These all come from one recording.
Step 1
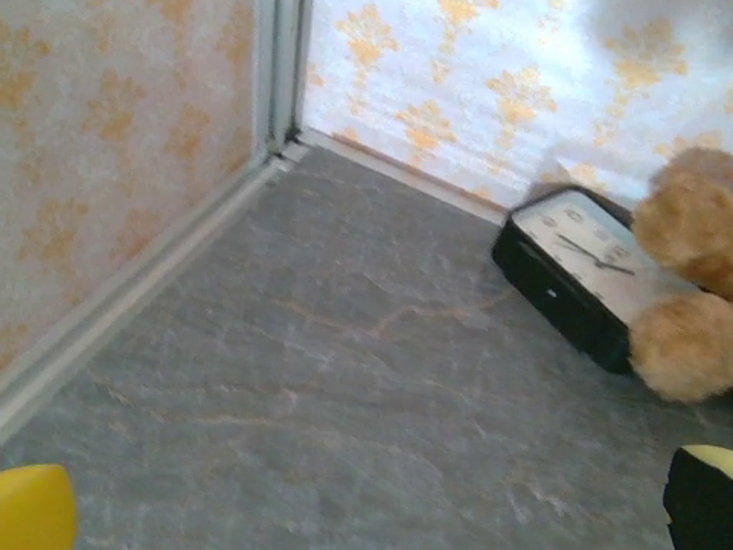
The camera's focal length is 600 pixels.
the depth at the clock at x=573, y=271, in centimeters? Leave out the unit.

44.3

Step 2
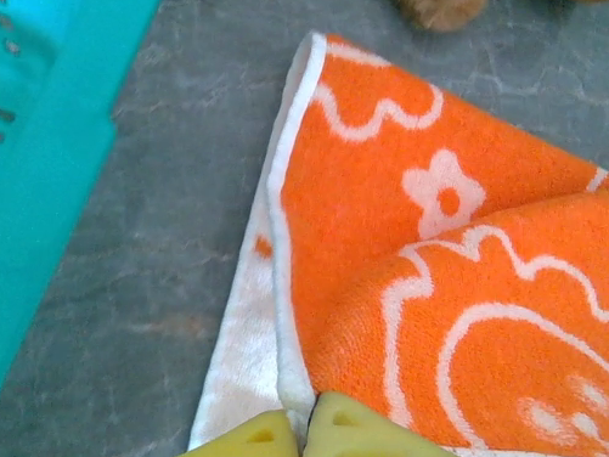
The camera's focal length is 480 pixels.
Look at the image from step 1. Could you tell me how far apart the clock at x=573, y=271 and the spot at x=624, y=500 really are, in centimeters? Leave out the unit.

15.8

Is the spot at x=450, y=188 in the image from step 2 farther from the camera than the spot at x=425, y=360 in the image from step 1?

no

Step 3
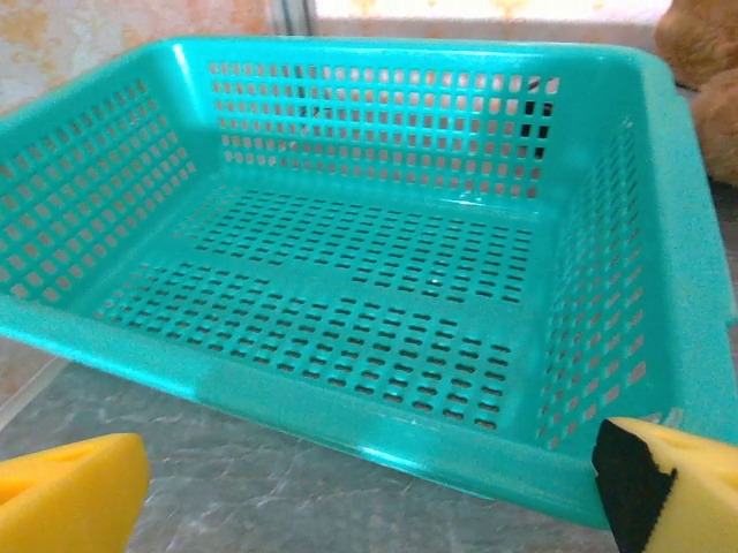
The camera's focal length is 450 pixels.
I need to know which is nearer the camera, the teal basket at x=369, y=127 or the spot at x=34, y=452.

spot at x=34, y=452

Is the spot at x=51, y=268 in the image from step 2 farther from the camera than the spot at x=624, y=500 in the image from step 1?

no

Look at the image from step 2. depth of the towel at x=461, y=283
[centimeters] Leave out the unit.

18.9

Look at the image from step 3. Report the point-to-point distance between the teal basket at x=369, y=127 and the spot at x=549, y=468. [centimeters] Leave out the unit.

24.4

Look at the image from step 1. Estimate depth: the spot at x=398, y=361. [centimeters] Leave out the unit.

41.4

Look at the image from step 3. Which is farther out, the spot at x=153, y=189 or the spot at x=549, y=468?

spot at x=153, y=189

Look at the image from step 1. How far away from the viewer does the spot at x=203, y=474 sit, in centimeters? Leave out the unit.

34.2

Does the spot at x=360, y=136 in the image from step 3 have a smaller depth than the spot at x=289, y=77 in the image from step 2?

no

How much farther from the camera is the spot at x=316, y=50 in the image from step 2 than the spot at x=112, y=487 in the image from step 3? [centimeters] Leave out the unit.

12.0

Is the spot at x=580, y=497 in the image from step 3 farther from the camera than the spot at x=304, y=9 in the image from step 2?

no

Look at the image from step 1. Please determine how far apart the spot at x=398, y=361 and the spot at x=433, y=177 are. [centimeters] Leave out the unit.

21.2

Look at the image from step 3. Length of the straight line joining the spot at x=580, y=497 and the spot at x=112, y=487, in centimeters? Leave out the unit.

9.2

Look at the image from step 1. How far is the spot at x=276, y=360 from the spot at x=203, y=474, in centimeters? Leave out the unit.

8.7

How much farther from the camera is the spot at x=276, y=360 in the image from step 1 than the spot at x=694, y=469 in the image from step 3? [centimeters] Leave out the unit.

33.1

